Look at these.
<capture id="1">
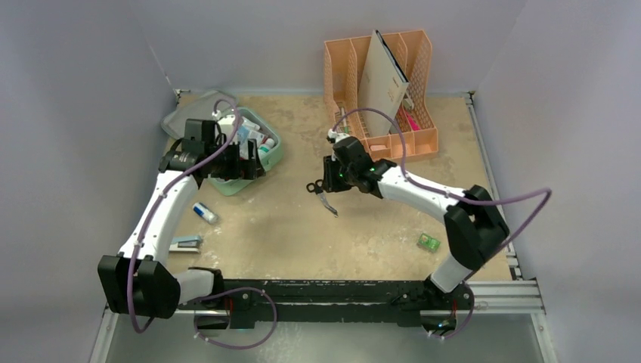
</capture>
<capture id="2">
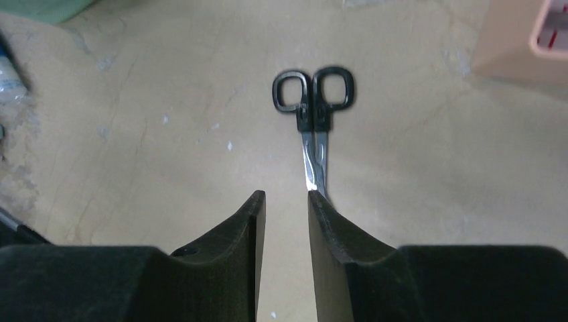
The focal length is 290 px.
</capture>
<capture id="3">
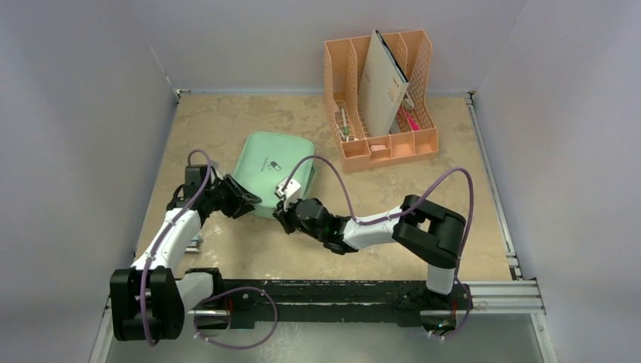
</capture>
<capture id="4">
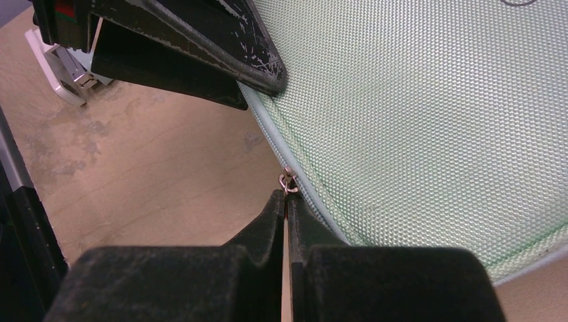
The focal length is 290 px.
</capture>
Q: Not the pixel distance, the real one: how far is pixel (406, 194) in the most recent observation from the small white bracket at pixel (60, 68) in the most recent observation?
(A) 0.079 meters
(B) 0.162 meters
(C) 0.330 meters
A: C
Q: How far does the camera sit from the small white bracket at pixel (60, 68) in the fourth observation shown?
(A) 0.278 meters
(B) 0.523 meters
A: A
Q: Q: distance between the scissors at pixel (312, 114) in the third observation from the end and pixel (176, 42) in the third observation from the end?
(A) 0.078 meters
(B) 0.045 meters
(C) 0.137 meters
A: C
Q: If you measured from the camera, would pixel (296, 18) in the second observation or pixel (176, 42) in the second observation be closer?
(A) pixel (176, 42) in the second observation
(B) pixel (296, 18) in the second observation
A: B
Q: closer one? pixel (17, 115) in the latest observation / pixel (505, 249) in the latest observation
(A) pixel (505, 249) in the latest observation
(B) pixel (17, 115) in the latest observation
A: A
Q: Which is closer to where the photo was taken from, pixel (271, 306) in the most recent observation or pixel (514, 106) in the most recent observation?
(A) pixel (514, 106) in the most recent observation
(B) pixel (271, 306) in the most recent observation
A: B
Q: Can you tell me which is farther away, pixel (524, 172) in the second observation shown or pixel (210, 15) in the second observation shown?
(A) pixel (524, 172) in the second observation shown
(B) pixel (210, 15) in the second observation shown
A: B
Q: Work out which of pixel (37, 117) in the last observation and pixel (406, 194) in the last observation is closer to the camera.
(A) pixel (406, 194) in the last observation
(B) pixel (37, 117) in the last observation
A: A
